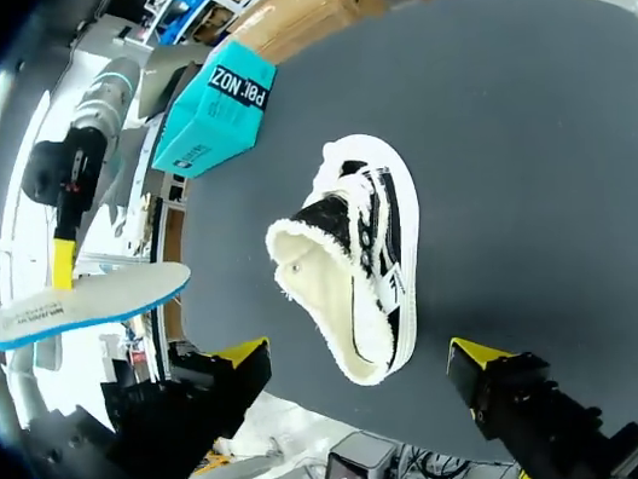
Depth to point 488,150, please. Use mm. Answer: Approximately 205 mm.
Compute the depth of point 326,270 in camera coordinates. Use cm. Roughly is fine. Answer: Approximately 25 cm.
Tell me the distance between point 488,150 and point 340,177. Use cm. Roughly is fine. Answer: Approximately 16 cm.
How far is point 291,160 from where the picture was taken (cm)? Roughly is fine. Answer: Approximately 40 cm.
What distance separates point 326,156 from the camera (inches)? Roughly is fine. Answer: Approximately 9 in.
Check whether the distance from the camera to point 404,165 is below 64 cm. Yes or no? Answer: Yes.
